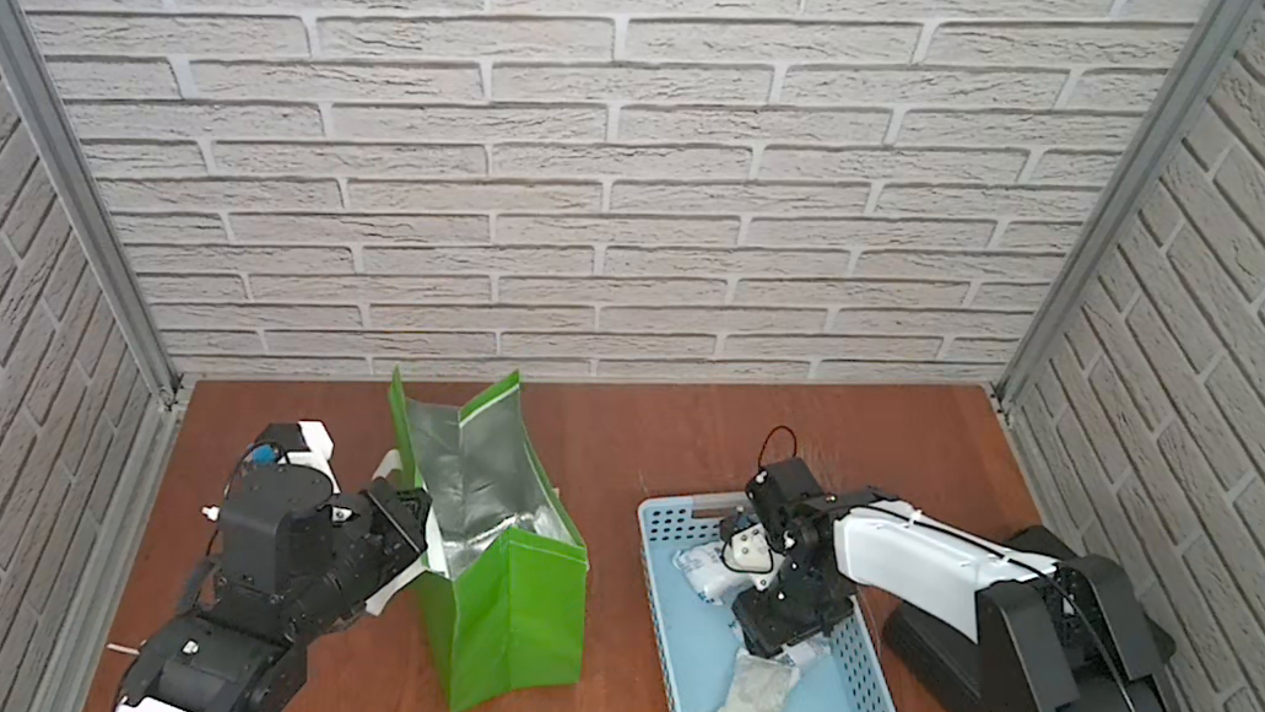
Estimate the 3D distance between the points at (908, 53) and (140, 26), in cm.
78.2
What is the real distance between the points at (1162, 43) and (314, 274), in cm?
96.7
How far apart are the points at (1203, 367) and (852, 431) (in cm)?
38.9
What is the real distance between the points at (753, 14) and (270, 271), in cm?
64.1
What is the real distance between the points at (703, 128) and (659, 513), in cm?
42.9
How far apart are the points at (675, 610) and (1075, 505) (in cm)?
56.0
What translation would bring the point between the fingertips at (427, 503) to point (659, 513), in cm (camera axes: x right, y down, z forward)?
22.8, 2.1, 26.0
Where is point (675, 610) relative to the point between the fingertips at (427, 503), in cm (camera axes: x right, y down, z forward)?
24.4, 12.8, 24.4
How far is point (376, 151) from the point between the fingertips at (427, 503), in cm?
47.3
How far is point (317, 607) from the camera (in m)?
0.591
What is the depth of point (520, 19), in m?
0.886
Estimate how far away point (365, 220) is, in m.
1.067
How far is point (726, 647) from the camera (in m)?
0.978
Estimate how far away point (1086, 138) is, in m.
0.986
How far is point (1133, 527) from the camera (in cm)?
101.9
